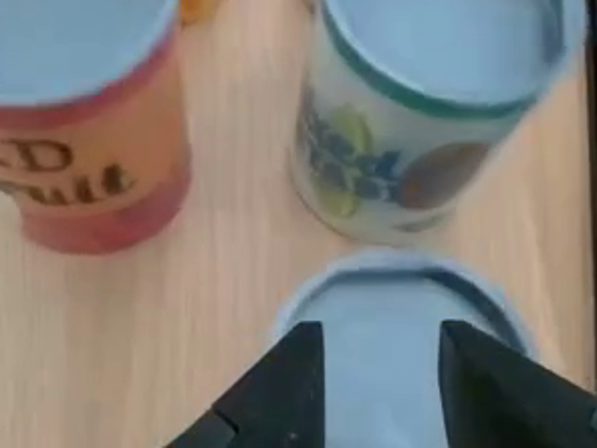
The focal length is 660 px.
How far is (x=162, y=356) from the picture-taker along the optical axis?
19.4 centimetres

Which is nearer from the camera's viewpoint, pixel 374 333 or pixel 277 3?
pixel 374 333

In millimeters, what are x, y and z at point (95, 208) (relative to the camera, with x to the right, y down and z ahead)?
(-54, -4, 177)

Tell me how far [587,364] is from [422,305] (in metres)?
0.134

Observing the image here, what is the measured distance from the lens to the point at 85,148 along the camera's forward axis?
0.150 m

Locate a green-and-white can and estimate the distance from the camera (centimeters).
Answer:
[432, 57], 15.1 centimeters

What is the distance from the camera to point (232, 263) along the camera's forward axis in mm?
208

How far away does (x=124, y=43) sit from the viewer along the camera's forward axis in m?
0.145

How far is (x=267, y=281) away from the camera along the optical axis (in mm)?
207

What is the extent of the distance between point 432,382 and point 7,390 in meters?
0.120

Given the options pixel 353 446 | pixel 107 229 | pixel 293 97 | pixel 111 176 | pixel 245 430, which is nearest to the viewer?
pixel 245 430

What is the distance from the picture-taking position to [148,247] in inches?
8.16

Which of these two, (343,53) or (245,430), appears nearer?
(245,430)

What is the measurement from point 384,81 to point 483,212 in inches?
3.81

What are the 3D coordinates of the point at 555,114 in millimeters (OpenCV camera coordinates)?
(120, -51, 302)

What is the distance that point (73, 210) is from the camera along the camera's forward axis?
176 millimetres

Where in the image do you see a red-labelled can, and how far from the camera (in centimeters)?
(45, 77), 14.0 centimeters

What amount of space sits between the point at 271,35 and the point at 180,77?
8.8 centimetres

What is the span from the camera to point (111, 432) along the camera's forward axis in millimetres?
184
